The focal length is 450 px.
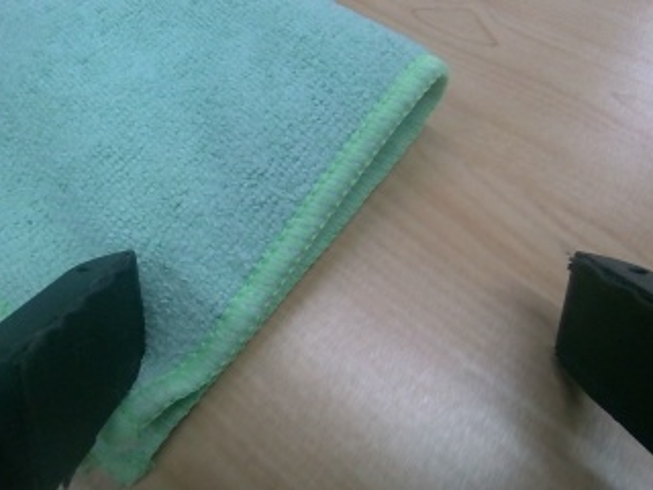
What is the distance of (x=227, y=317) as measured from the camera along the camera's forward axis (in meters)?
0.08

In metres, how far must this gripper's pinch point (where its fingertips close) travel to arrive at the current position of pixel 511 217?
0.04

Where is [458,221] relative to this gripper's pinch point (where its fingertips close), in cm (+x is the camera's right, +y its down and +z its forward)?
(2.8, -1.2, 0.2)

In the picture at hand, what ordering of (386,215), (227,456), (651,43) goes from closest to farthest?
1. (227,456)
2. (386,215)
3. (651,43)

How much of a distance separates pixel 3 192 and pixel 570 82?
157 millimetres

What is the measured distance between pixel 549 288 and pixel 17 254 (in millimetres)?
118

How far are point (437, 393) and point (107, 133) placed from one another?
0.299 ft

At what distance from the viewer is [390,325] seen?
10.1 cm

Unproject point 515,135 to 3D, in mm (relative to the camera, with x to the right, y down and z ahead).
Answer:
(54, -31, 128)

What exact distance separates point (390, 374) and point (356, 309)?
16mm

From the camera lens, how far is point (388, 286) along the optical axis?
0.347ft

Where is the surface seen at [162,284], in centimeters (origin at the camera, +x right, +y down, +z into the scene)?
(-3.2, 0.8, 8.5)

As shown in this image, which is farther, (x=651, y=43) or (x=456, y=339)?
(x=651, y=43)

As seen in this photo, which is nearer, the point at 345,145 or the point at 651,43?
the point at 345,145

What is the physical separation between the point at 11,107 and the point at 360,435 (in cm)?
10.8

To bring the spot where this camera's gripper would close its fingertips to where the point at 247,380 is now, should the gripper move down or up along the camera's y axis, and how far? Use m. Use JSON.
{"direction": "down", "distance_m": 0.023}

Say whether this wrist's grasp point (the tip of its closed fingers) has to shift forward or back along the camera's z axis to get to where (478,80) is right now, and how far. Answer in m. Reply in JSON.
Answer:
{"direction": "forward", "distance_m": 0.025}

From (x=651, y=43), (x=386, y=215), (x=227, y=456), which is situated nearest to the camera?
(x=227, y=456)

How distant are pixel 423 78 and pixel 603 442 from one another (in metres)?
0.08

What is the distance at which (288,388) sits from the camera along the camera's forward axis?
9.5 cm

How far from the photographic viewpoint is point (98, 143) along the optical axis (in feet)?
0.31

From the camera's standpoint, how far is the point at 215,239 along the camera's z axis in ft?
0.29

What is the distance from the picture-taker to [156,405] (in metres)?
0.08

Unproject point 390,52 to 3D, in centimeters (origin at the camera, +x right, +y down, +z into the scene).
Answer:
(1.4, -4.1, 9.5)

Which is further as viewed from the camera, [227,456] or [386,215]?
[386,215]

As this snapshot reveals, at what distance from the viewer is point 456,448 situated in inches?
3.53

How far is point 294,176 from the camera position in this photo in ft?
0.29
